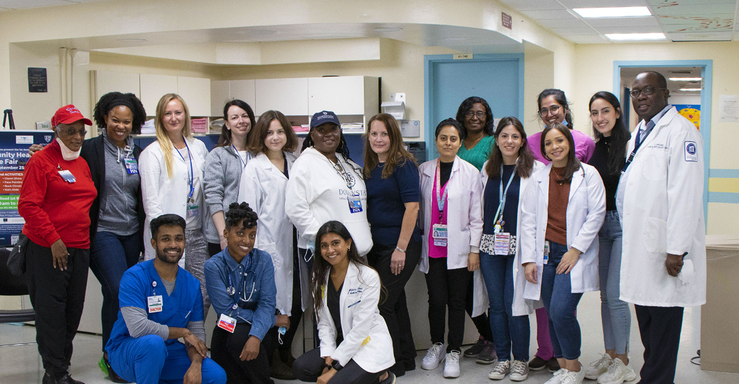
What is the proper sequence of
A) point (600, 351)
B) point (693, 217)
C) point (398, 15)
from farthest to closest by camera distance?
point (398, 15), point (600, 351), point (693, 217)

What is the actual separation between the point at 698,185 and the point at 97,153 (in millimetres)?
2945

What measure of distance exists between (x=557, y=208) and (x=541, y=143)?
38 centimetres

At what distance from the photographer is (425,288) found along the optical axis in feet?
12.5

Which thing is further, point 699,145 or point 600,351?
point 600,351

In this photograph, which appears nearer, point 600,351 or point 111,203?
point 111,203

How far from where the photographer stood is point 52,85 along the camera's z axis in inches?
213

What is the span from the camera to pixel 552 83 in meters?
6.86

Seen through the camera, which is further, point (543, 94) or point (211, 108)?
point (211, 108)

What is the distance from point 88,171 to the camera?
3113 mm

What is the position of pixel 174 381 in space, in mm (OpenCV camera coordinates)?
(-955, 931, 2889)

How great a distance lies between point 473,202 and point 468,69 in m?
4.34

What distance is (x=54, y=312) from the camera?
304 cm

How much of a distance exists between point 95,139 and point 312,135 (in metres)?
1.18

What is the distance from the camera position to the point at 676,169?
2545 millimetres

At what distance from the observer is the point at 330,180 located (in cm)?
316

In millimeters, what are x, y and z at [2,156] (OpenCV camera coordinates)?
(-2569, -251, 4129)

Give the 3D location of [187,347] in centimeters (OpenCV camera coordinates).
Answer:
(-88, 76, 287)

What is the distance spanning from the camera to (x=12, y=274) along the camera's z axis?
3436 millimetres

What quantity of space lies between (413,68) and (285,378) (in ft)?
16.0

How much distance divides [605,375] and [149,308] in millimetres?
2436

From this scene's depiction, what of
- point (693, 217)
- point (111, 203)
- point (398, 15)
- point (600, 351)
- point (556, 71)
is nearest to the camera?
point (693, 217)

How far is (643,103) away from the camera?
2.74 m
